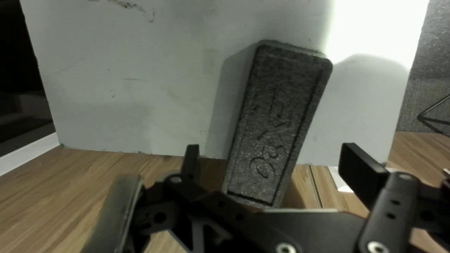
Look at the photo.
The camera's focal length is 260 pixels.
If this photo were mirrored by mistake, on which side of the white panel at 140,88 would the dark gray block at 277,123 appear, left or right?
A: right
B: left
B
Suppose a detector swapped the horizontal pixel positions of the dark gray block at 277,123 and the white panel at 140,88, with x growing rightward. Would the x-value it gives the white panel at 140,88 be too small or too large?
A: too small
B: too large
B
